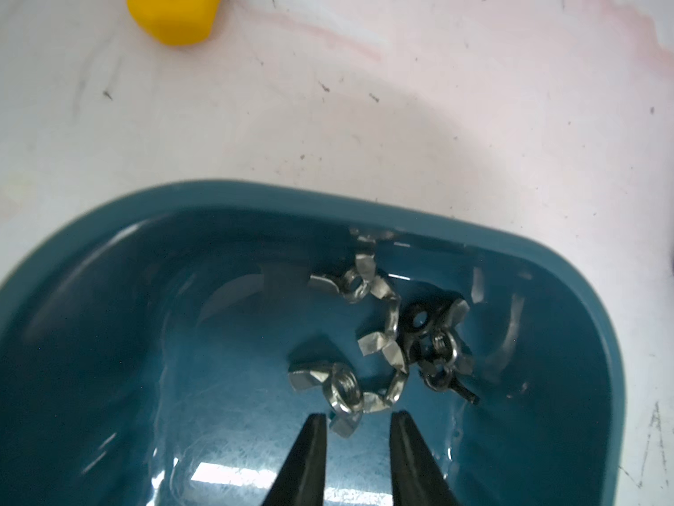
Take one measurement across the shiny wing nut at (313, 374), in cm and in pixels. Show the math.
Physical span: about 1.9 cm
Opposite edges: (288, 379), (331, 372)
Apparent span = sqrt((331 - 288)^2 + (379 - 372)^2) = 44 px
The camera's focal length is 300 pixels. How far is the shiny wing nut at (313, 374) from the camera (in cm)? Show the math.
Distance from the camera = focal length * physical span / apparent span = 300 * 1.9 / 44 = 13.0 cm
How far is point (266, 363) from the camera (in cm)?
12.9
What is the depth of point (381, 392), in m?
0.142
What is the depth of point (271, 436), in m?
0.132
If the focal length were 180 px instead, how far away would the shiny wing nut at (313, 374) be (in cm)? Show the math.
Distance from the camera = focal length * physical span / apparent span = 180 * 1.9 / 44 = 7.8 cm
